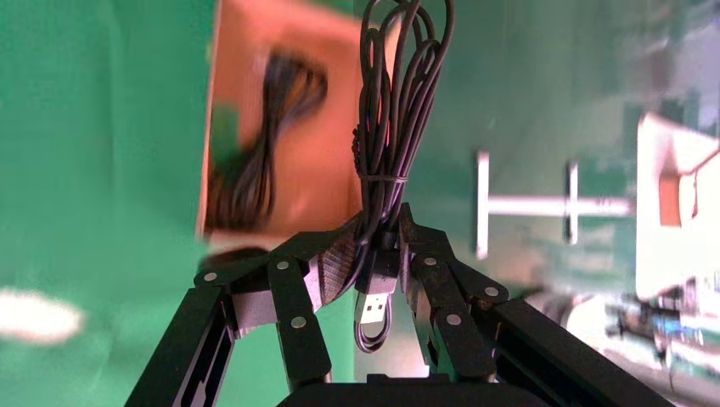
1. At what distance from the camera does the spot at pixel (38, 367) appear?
0.28 metres
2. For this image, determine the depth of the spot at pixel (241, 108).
0.36 metres
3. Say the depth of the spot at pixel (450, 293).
0.10 metres
